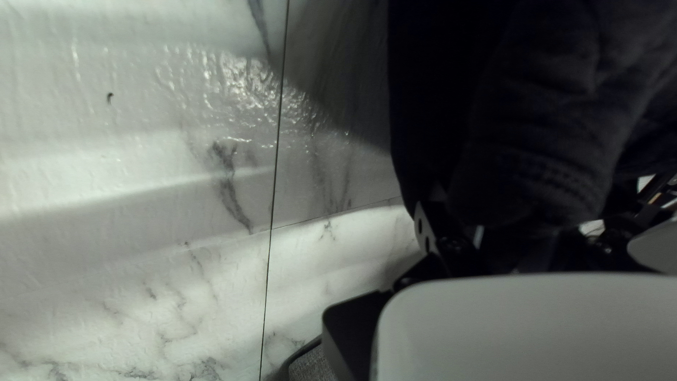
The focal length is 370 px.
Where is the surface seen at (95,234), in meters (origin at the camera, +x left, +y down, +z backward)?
(0.108, 0.019, -0.172)

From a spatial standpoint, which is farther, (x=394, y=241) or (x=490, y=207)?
(x=394, y=241)

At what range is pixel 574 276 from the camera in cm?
8.0

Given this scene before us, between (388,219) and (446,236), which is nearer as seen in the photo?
(446,236)

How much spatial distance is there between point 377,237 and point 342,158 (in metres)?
0.102

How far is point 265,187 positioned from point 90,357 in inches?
6.07

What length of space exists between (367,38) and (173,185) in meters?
0.114

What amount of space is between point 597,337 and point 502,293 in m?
0.017

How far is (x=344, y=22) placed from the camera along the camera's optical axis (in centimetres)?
16.2

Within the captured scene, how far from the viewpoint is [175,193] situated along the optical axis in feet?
0.584

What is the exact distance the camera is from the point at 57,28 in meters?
0.117

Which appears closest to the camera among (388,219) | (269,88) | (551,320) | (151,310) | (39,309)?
(551,320)

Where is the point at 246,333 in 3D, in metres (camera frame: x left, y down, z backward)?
(0.065, 0.112, -0.296)

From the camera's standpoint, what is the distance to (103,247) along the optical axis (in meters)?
0.179

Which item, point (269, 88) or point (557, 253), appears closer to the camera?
point (557, 253)

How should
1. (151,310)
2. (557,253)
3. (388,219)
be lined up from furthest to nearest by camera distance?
(388,219)
(151,310)
(557,253)

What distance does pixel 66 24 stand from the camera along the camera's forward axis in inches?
4.62

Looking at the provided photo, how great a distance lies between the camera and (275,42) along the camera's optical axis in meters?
0.153

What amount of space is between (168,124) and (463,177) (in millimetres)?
119

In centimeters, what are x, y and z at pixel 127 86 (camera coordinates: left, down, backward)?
(7.4, -3.9, -13.8)

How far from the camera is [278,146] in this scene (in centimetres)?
18.9

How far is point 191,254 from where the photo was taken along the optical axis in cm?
21.0

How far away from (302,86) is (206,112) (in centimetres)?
4.5
